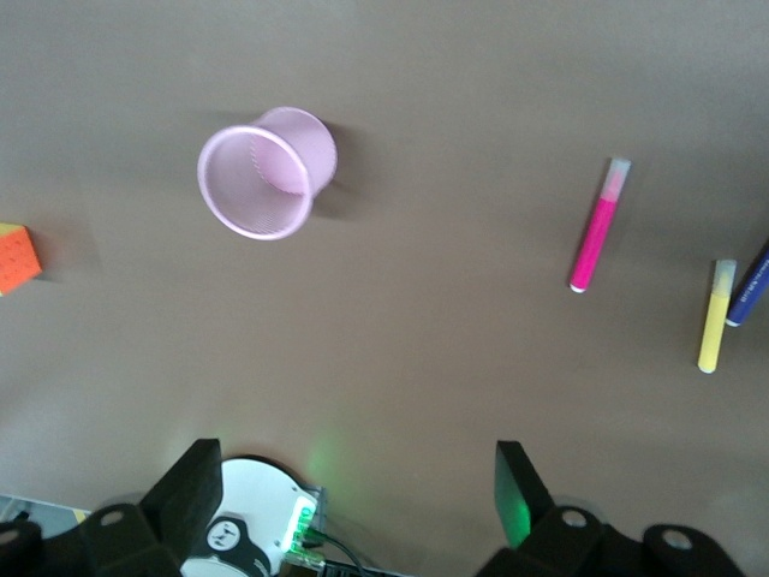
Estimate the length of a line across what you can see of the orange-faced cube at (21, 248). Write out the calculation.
Physical size ≈ 6.8 cm
Opposite edges: (21, 225), (21, 285)
Apparent size = 285 − 225 = 60 px
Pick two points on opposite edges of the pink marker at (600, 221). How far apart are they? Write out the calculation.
Physical size ≈ 12.9 cm
Opposite edges: (577, 291), (622, 159)
Apparent size = √((622 − 577)² + (291 − 159)²) = 139 px
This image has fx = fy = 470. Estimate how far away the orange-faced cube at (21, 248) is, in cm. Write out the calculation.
Depth = focal length × physical size ÷ apparent size = 470 × 6.8 ÷ 60 = 53.3 cm
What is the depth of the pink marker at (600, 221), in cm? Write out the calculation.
Depth = focal length × physical size ÷ apparent size = 470 × 12.9 ÷ 139 = 43.6 cm
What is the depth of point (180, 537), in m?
0.12
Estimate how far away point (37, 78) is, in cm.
43.6
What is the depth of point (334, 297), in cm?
51.8
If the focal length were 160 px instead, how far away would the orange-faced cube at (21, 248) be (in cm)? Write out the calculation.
Depth = focal length × physical size ÷ apparent size = 160 × 6.8 ÷ 60 = 18.1 cm
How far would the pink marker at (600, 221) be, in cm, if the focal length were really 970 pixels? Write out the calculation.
Depth = focal length × physical size ÷ apparent size = 970 × 12.9 ÷ 139 = 90.0 cm
